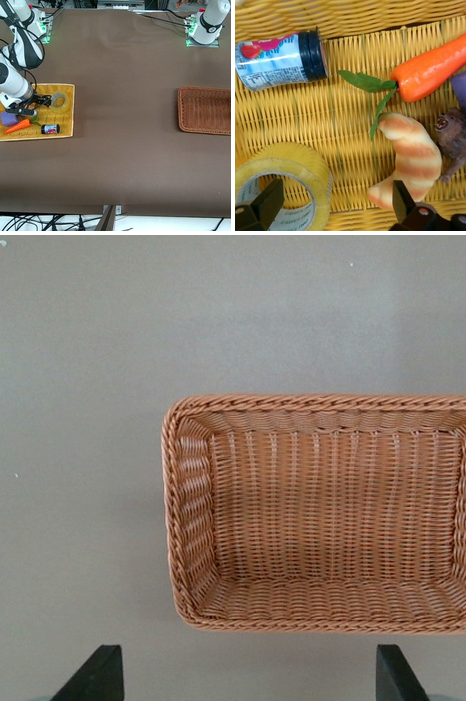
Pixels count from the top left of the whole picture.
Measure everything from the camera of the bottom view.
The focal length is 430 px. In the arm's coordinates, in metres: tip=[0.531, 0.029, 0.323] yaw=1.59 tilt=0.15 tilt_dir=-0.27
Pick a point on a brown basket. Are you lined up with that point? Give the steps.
Brown basket: pixel (186, 508)
Where the gripper would land: (280, 480)
Gap right in the image ≈ -0.094 m
Gap up in the image ≈ -0.017 m
Image right, in the arm's axes = (cos(yaw), sin(yaw)) = (cos(1.59), sin(1.59)) = (-0.019, 1.000)
Image up, in the arm's axes = (-sin(yaw), cos(yaw)) = (-1.000, -0.019)
Move = gap right × image right + gap up × image up = -0.094 × (-0.019, 1.000) + (-0.017) × (-1.000, -0.019) = (0.019, -0.094) m
New position = tip + move = (0.531, 0.029) + (0.019, -0.094) = (0.550, -0.065) m
Distance to move = √(0.019² + (-0.094)²) = 0.096 m
Lined up (within 0.02 m)? 0.096 ≥ 0.02, so no
